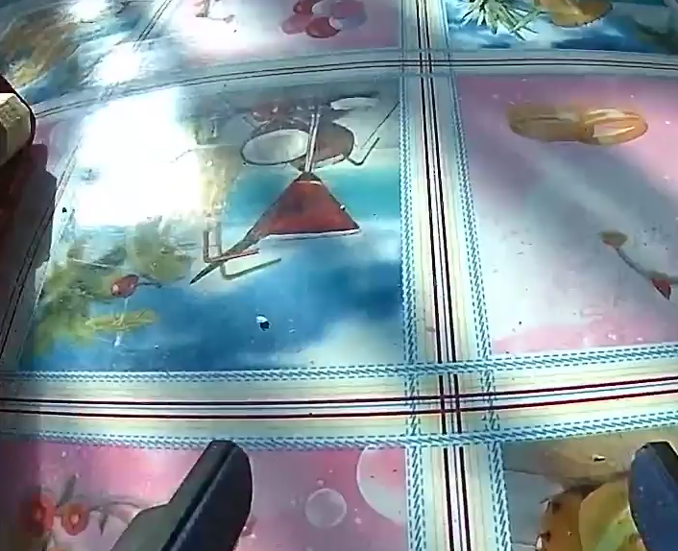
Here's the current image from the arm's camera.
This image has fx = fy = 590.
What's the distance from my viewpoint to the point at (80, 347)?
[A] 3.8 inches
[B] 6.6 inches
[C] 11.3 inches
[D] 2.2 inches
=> [B] 6.6 inches
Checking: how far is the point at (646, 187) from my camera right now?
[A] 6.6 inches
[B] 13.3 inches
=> [A] 6.6 inches
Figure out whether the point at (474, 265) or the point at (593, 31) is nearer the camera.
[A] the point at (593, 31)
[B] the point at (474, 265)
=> [B] the point at (474, 265)
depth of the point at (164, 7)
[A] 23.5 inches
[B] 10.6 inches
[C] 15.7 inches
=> [B] 10.6 inches
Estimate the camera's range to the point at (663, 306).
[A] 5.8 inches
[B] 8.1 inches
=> [A] 5.8 inches
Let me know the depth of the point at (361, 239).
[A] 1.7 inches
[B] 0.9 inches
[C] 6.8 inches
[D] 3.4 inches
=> [C] 6.8 inches
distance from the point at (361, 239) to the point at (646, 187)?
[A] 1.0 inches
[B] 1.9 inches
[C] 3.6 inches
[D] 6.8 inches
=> [C] 3.6 inches
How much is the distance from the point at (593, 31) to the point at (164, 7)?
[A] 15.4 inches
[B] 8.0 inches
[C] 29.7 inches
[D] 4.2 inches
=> [B] 8.0 inches
